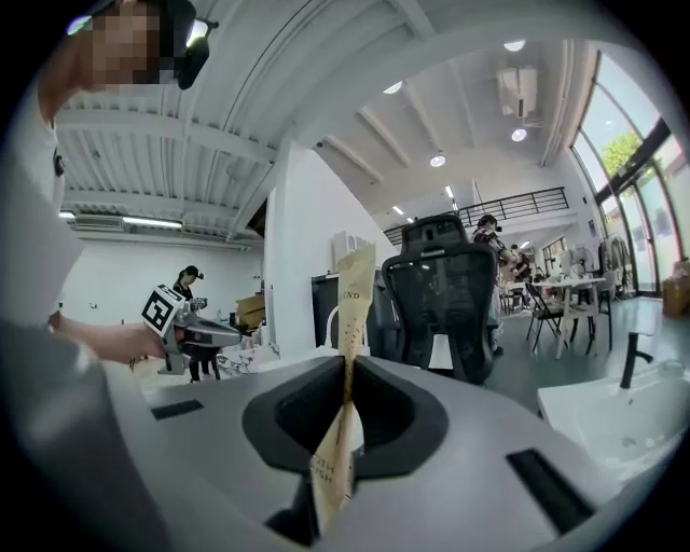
Question: Estimate depth: the spot at pixel (224, 263). Answer in m.
Answer: 3.60m.

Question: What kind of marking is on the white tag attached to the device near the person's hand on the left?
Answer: It has a black and white square pattern, like a coded marker.

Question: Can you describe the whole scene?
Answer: The view is through a round fisheye lens in a large white room with a high ceiling, bright lights and tall windows on the right. A gripper holds a thin tan packet in front, with a black mesh office chair behind it and a white sink with a black faucet to the right. People wearing headgear stand farther back, near tables and folding chairs.

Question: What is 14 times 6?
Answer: 84

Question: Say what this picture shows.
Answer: A fisheye view from a gripper holding a thin tan packet with dark printing, in a bright indoor workspace with people in the background.

